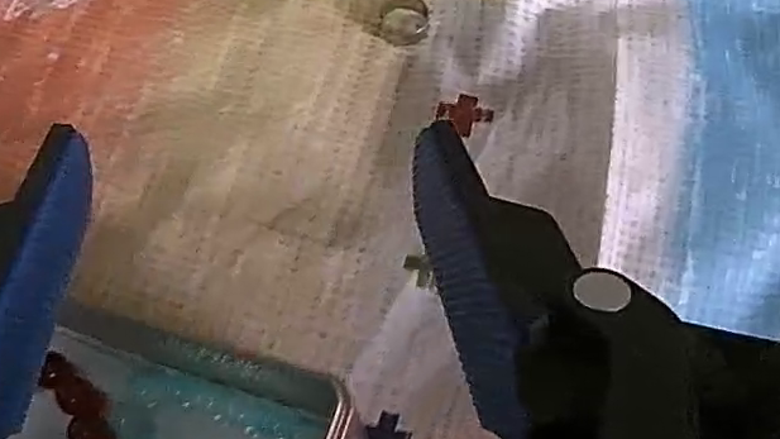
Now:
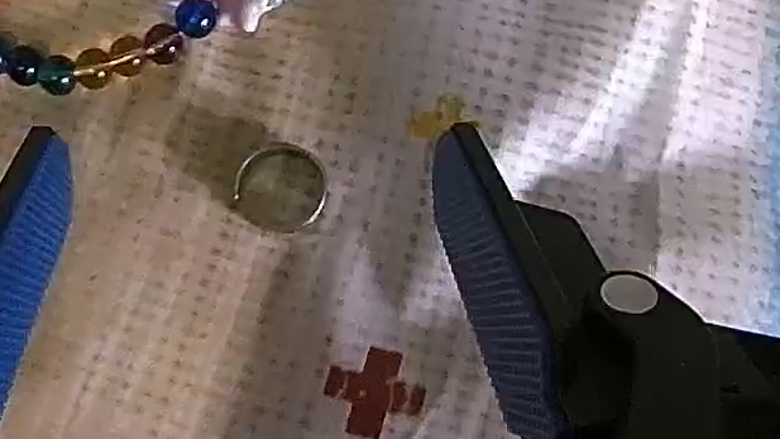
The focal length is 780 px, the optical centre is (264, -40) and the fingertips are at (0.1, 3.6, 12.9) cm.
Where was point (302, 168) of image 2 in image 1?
[413, 14]
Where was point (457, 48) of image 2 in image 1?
out of view
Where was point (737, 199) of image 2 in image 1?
[667, 20]
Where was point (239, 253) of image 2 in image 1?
[382, 55]
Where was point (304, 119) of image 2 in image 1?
out of view
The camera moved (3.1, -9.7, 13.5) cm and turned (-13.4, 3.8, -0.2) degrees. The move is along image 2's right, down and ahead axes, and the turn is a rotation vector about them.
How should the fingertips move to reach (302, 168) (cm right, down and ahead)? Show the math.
In image 1: (413, 14)
Lens distortion: small
Corrected for the turn = (413, 14) rotated by (13.4, -3.8, 0.2) degrees = (361, -169)
Parallax in y = -169 - 168 = -337 px
Pixels from centre = -169 - (-40) = -129 px
Depth = (focal length * move down - pixels from centre * move ahead) / parallax = (780 * (-9.7) - (-129) * 13.5) / (-337) = (-7566 - (-1741.5)) / (-337) = -5824.5 / (-337) = 17.3 cm
Right of the camera ≈ 0.9 cm
Down from the camera ≈ 4.8 cm
From the fingertips = (right, down, depth) - fingertips = (0.9, 4.8, 17.3) - (0.1, 3.6, 12.9) = (0.8, 1.2, 4.4) cm
Between the fingers? no
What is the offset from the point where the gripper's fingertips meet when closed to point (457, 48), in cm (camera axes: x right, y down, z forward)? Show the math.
In image 1: out of view, so can't triangulate
Depth by eye ≈ 17.0 cm
Right of the camera = (x - centre x) * depth / focal length = (457 - 264) * 17.0 / 780 = 4.2 cm
Down from the camera = (y - centre y) * depth / focal length = (48 - (-40)) * 17.0 / 780 = 1.9 cm
From the fingertips = (right, down, depth) - fingertips = (4.2, 1.9, 17.0) - (0.1, 3.6, 12.9) = (4.1, -1.7, 4.1) cm
Between the fingers? no
